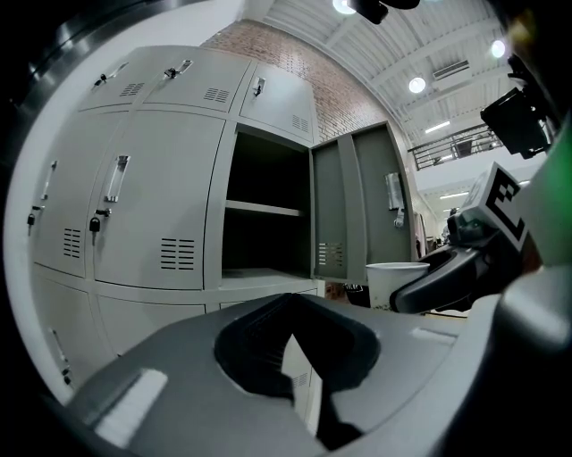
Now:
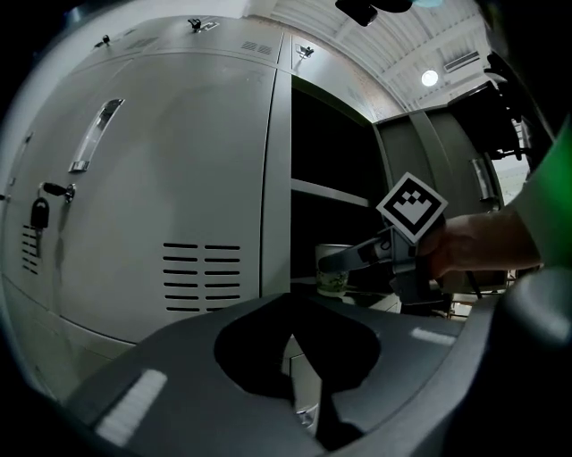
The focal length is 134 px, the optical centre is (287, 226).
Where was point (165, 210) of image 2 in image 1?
[163, 225]
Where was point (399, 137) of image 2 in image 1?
[327, 158]
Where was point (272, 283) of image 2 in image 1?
[208, 257]
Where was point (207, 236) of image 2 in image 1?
[179, 235]
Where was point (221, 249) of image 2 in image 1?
[185, 241]
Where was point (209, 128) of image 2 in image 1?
[179, 182]
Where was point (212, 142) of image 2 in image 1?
[181, 191]
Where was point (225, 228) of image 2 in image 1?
[187, 233]
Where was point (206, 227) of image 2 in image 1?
[179, 232]
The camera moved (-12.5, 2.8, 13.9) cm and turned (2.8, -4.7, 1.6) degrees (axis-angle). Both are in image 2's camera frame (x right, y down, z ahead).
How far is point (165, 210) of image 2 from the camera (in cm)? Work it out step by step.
Match in image 1: (163, 225)
Lens distortion: too large to triangulate
Depth by eye ≈ 8.3 cm
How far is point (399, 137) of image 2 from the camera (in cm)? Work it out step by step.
Match in image 1: (327, 158)
Lens distortion: too large to triangulate
Depth by eye ≈ 23.8 cm
